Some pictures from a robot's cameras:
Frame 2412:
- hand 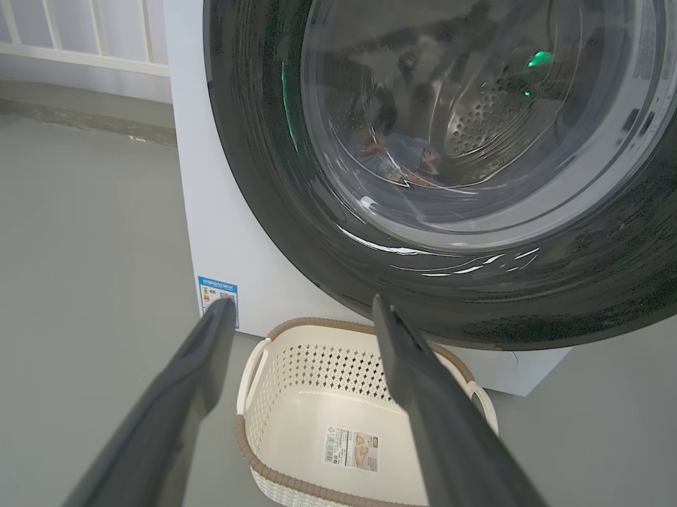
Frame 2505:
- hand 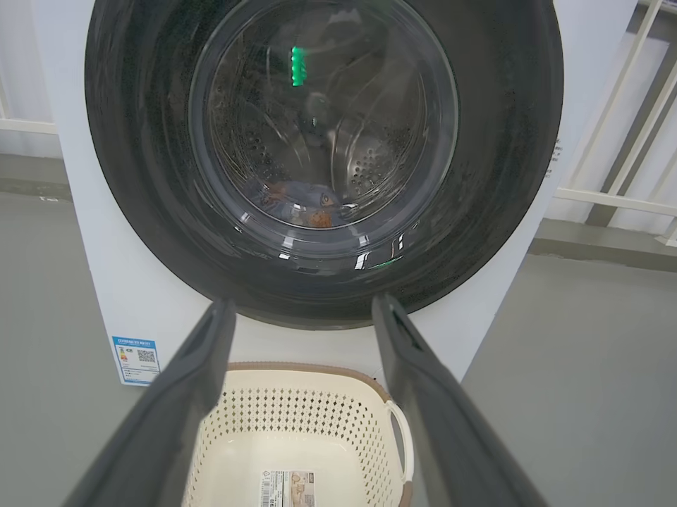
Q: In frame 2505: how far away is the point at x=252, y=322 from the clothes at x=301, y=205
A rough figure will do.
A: 190 mm
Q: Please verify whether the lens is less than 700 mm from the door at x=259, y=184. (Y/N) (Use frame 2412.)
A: Y
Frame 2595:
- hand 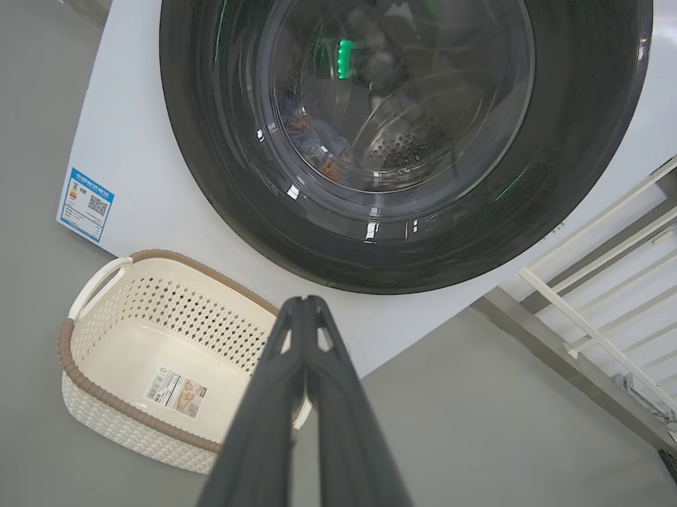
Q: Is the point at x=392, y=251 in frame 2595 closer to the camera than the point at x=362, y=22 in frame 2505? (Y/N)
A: N
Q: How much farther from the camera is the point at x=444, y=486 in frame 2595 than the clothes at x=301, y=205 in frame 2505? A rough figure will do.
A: 243 mm
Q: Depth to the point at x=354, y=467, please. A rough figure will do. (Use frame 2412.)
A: 462 mm
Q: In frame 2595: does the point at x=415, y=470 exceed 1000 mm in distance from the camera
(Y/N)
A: N
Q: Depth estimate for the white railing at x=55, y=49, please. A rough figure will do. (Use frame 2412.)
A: 945 mm
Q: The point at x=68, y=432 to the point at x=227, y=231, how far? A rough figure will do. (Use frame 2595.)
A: 300 mm
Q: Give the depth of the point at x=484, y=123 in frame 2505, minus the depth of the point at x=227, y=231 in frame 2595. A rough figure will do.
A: -120 mm
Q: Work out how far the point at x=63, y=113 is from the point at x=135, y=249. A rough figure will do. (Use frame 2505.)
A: 175 mm
